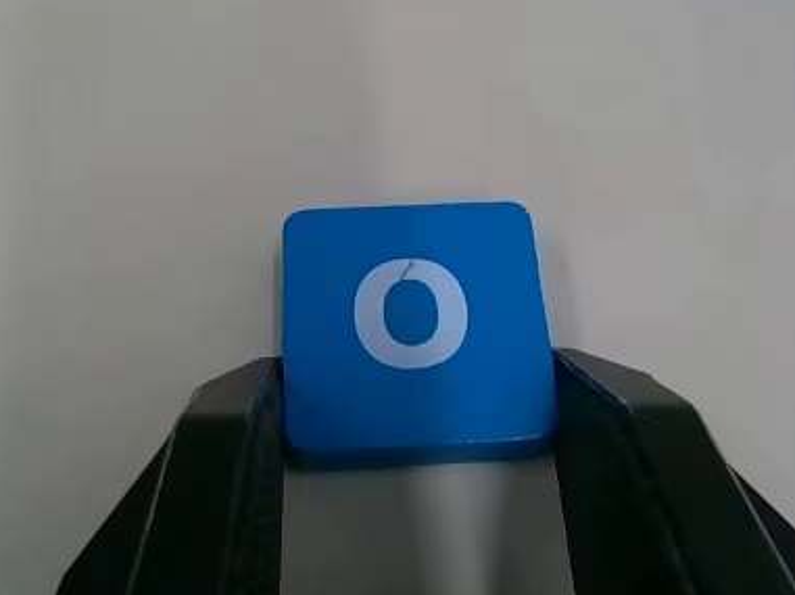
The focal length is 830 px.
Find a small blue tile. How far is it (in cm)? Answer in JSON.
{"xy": [412, 324], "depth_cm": 9.7}
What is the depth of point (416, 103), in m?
0.127
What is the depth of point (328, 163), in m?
0.122
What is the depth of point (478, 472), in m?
0.102
